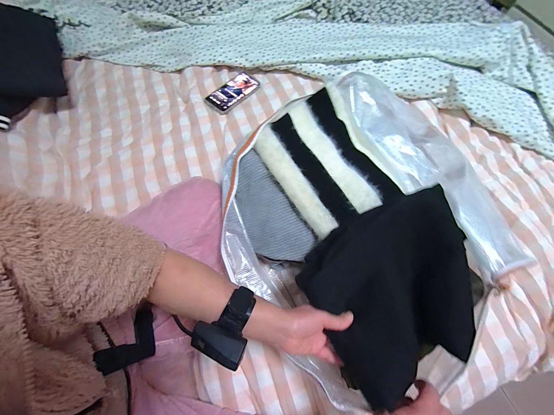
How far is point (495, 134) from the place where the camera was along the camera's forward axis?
24.52 inches

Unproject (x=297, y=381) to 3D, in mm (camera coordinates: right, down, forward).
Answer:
(38, 331, 451)

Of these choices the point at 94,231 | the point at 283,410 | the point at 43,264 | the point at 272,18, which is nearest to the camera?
the point at 43,264

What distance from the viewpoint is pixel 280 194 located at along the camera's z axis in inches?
18.19

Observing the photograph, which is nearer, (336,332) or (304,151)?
(336,332)

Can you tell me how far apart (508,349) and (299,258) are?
44.1 cm

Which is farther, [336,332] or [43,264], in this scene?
[336,332]

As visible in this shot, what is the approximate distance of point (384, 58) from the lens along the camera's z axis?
2.159ft

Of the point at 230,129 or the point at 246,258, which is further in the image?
the point at 230,129

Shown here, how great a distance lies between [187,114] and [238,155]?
0.300 metres

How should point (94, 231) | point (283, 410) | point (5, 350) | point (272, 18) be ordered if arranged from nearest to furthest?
point (5, 350) → point (94, 231) → point (283, 410) → point (272, 18)

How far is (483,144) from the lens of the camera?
0.616 meters

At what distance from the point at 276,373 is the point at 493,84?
35.57 inches

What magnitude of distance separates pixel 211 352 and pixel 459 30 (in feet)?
3.280

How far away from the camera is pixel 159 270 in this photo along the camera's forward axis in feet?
0.978

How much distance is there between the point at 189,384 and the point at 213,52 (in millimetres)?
824

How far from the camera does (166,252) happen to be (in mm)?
310

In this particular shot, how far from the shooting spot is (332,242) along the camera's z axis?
1.335 ft

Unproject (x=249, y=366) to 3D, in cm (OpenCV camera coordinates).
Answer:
(-5.3, 30.9, 45.7)

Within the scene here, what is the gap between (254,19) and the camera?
774 millimetres

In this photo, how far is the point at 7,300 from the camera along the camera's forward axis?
148 mm

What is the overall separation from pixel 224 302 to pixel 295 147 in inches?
11.71

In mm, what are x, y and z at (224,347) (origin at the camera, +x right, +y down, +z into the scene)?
(-64, 172, 290)
